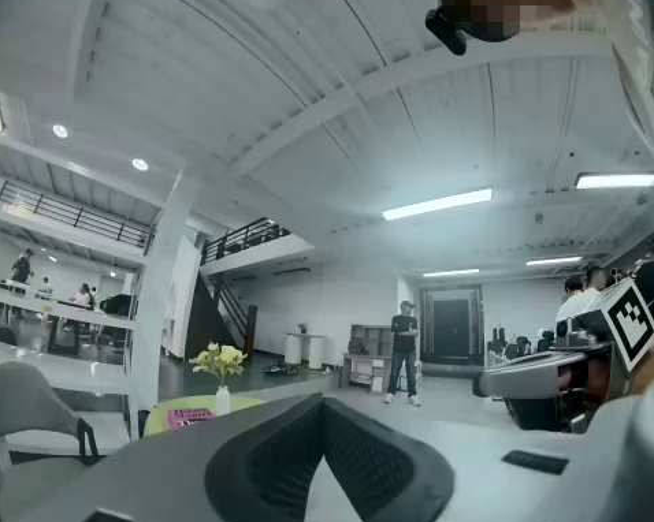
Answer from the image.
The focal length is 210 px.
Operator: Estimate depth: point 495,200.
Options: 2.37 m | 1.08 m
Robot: 2.37 m
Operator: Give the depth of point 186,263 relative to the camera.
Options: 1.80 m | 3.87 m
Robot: 3.87 m
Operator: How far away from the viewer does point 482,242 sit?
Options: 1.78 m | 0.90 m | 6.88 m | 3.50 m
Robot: 3.50 m
